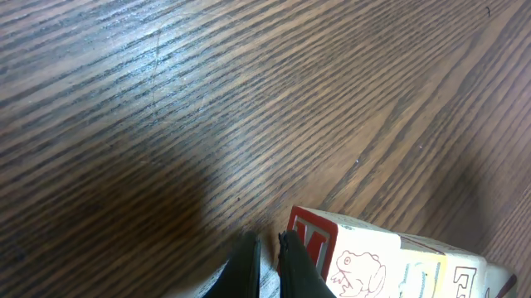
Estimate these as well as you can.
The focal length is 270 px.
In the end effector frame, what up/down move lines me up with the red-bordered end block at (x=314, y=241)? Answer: Up by 0.4 cm.
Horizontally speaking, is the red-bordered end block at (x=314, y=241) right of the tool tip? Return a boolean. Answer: True
